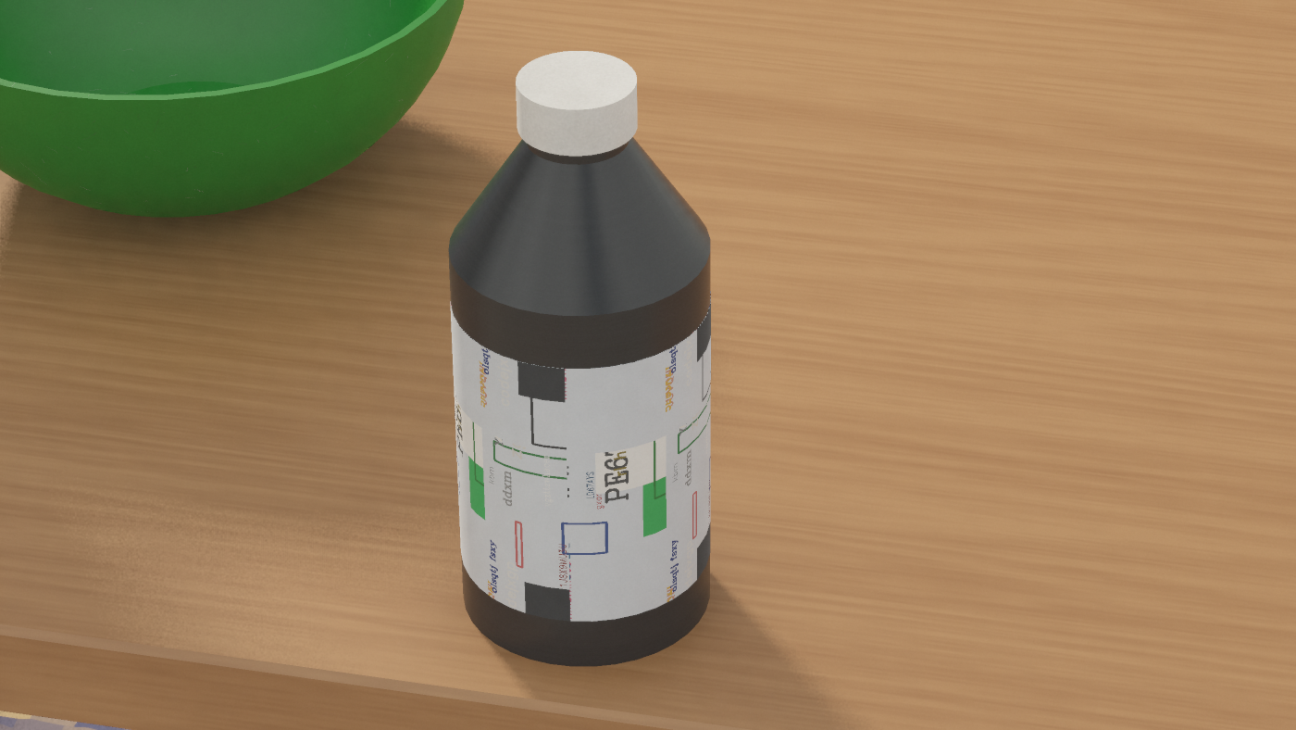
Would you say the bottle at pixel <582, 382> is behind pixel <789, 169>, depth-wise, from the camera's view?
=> No.
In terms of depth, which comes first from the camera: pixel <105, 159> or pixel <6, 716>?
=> Pixel <105, 159>.
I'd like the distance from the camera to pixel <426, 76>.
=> 1171 mm.
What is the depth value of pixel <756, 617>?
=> 1016 mm.
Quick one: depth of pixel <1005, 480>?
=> 1068 mm.
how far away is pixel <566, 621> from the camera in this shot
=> 990 mm.
